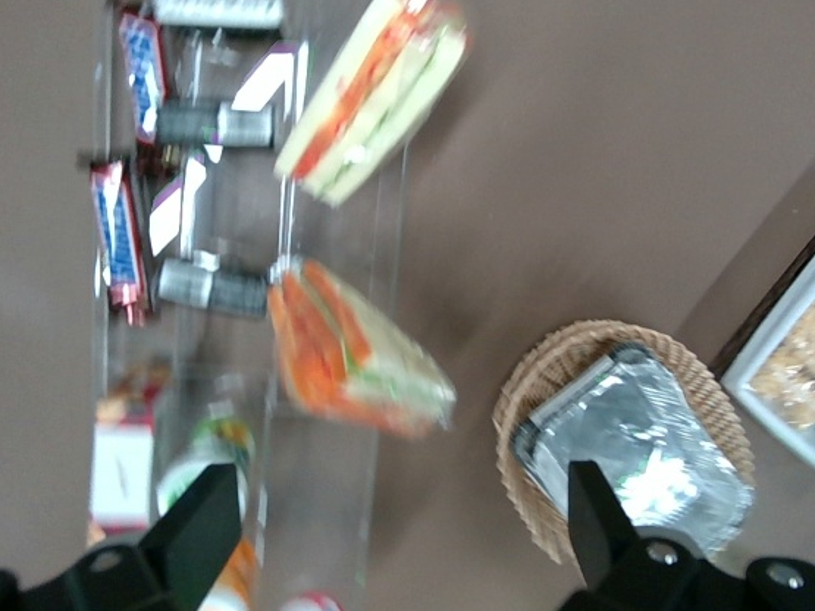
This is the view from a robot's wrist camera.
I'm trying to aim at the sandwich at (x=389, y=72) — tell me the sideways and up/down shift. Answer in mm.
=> Left by 19 millimetres; up by 137 millimetres
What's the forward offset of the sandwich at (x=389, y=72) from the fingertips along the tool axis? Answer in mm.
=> Approximately 153 millimetres
